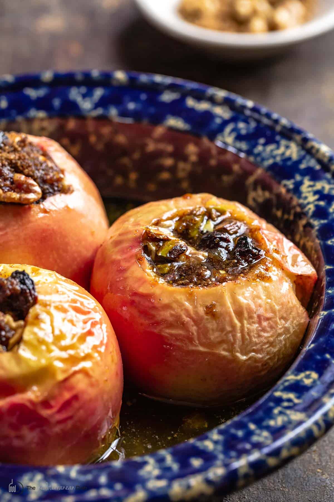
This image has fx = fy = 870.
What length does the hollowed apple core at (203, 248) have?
Probably 1.7 in.
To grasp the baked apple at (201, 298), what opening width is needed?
Probably around 3.0 in.
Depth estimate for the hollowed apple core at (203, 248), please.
Depth: 11.9 in.
